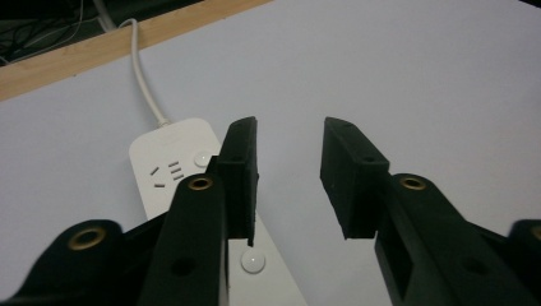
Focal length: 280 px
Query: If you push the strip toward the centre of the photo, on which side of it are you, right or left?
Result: left
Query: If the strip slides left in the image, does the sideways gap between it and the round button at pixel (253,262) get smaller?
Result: no
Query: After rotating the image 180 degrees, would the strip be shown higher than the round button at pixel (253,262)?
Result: no
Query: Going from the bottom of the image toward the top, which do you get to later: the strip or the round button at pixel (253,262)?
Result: the strip
